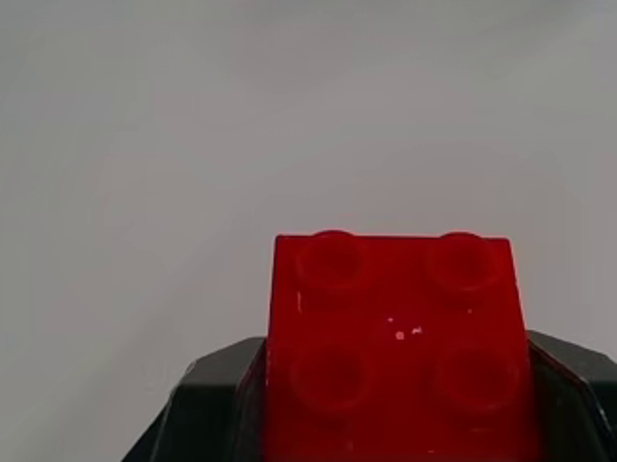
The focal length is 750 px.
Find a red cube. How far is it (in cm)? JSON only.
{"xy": [400, 391], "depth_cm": 8.5}
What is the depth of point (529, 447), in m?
0.082
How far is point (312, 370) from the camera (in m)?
0.083
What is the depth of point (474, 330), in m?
0.089
